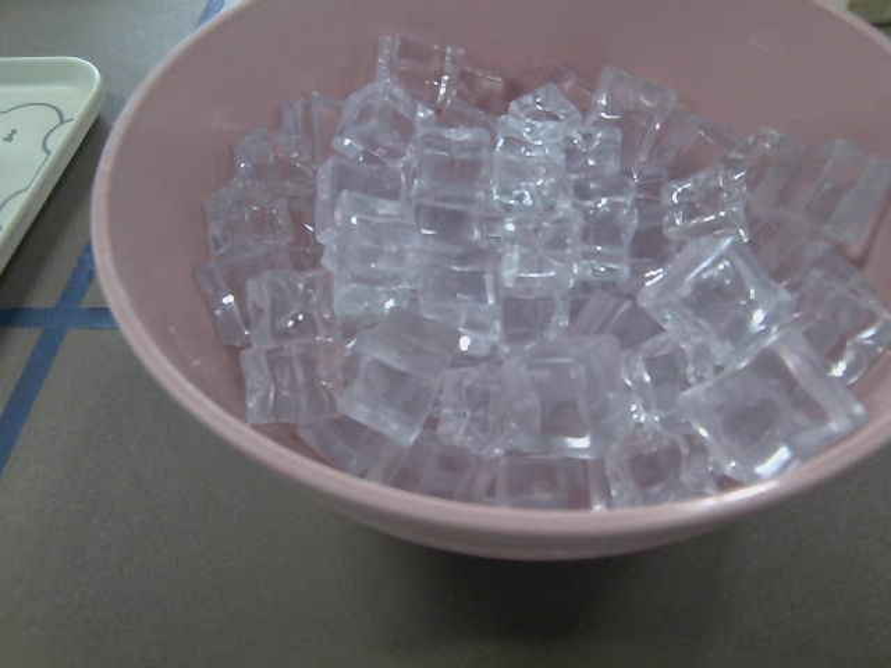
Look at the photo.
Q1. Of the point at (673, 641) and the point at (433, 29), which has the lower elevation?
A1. The point at (673, 641) is lower.

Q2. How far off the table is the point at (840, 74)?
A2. It's 3.4 inches up.

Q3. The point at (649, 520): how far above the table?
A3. It's 3.8 inches up.

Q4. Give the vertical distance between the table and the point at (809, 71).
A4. It's 3.3 inches up.

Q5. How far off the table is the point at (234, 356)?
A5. It's 2.2 inches up.

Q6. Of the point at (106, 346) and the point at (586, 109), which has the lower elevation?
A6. It's the point at (106, 346).

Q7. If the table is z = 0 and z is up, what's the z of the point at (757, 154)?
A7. Its height is 2.5 inches.

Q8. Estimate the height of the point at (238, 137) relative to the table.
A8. Its height is 2.8 inches.

